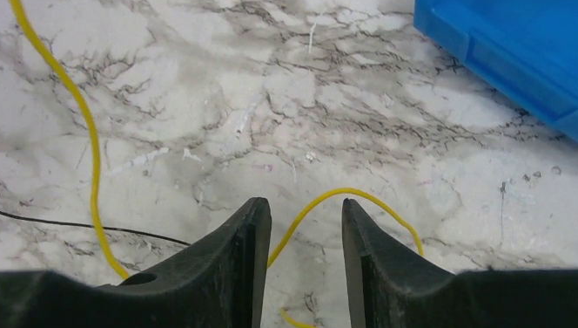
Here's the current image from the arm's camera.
- does the camera sit more than 20 centimetres from point (171,269)
Write 1 for yes and 0 for no.
- 0
- does the camera sit more than 22 centimetres from point (299,183)
Write 1 for yes and 0 for no.
- 1
- does the camera sit more than 20 centimetres from point (177,40)
Write 1 for yes and 0 for no.
- 1
- does the camera sit more than 20 centimetres from point (70,139)
Write 1 for yes and 0 for no.
- 1
- does the camera sit more than 40 centimetres from point (75,235)
Write 1 for yes and 0 for no.
- 0
- does the camera sit more than 25 centimetres from point (63,2)
Write 1 for yes and 0 for no.
- 1
- Tell me the distance from the viewpoint to point (297,273). In centimetres, please. Tell me briefly.
- The image puts point (297,273) at a depth of 26.5 centimetres.
- Say how far point (63,2) is from point (177,40). In centimetres, please. Use a full sentence.
- The vector from point (63,2) to point (177,40) has a length of 13.6 centimetres.
